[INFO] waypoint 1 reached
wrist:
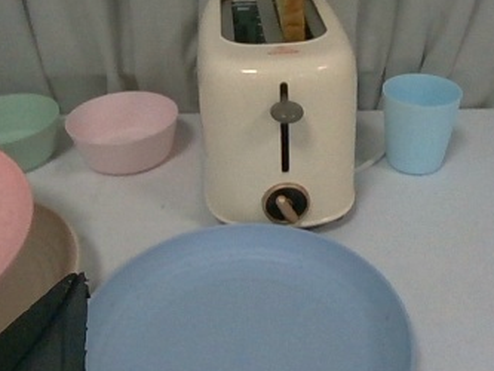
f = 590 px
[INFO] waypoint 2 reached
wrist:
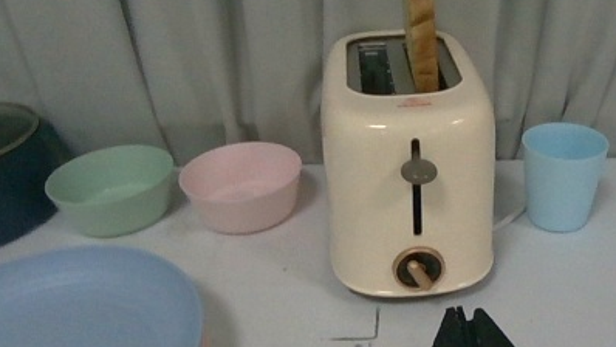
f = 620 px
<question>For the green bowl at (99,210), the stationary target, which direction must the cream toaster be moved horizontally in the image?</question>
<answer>Left.</answer>
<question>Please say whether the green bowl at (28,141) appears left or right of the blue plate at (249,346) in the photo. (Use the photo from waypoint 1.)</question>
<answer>Left.</answer>
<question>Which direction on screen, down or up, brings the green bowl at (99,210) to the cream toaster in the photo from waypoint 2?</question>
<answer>Up.</answer>
